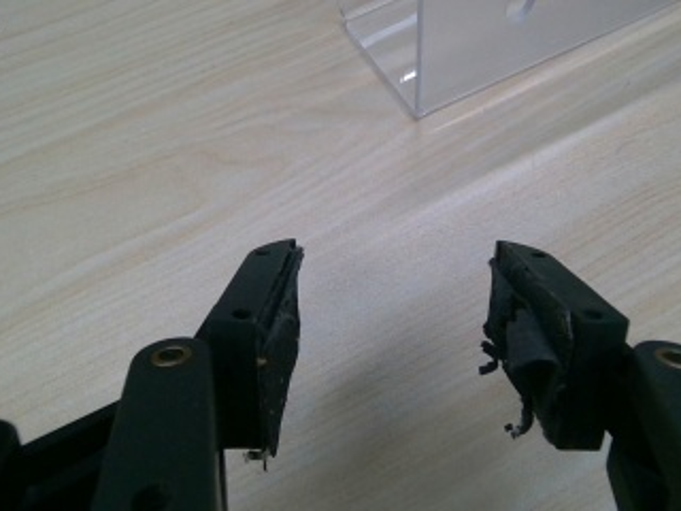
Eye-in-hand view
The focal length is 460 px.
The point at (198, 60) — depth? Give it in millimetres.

About 233 millimetres from the camera.

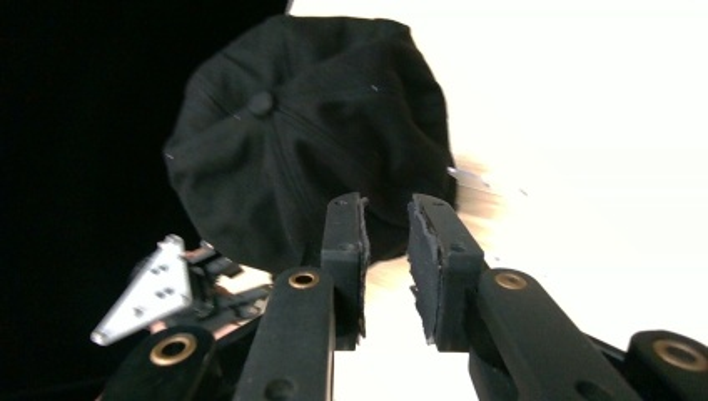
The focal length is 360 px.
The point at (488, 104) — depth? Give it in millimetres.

About 400 millimetres from the camera.

